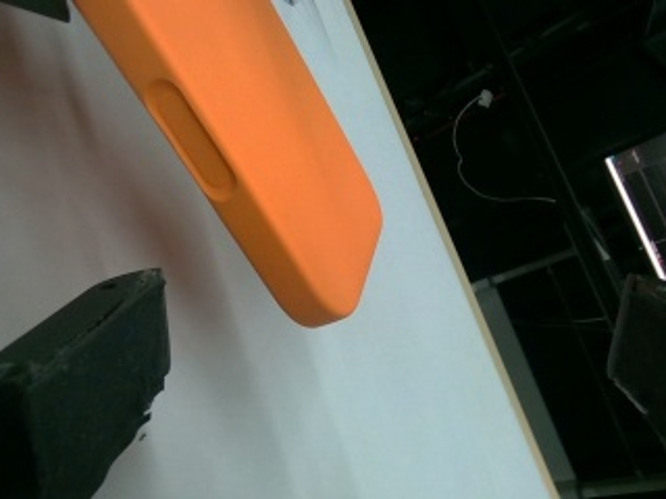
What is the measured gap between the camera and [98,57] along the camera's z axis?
168 mm

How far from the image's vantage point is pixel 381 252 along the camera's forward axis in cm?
29.7

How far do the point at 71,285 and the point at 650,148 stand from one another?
1.467 meters

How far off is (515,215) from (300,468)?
1.383 metres

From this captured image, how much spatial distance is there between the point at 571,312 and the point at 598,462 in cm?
50.4

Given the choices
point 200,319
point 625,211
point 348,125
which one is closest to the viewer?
point 200,319

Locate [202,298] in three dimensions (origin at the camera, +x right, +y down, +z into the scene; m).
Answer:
(-0.047, 0.018, 0.164)

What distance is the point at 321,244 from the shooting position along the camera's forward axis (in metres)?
0.110

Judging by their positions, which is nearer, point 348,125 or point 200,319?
point 200,319

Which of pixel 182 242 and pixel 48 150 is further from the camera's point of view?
pixel 182 242

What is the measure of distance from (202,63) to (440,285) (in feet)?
0.989

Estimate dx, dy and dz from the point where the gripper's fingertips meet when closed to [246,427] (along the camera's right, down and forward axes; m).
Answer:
(-0.041, 0.055, 0.046)

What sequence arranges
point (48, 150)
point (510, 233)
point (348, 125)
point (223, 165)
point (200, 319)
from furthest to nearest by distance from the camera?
point (510, 233) → point (348, 125) → point (200, 319) → point (48, 150) → point (223, 165)

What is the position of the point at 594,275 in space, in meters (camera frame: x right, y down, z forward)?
(0.559, 0.056, 0.949)

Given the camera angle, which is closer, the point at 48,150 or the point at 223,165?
the point at 223,165

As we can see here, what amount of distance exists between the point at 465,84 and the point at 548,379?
3.496ft

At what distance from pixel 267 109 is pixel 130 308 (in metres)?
0.050

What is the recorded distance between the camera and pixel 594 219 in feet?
4.311

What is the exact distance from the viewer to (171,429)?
0.445ft

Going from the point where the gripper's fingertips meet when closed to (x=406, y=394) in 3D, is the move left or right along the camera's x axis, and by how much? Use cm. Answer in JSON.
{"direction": "right", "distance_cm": 3.0}

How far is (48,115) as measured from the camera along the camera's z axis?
14.3 centimetres

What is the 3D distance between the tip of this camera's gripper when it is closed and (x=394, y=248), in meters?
0.204

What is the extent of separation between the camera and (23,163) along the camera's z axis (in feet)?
0.430

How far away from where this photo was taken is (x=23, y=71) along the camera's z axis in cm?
14.2

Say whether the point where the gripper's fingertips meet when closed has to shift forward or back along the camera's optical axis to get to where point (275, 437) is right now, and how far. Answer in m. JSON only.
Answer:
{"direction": "forward", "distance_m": 0.054}

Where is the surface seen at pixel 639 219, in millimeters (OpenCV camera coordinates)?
(865, -85, 1245)

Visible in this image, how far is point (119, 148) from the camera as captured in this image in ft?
0.524
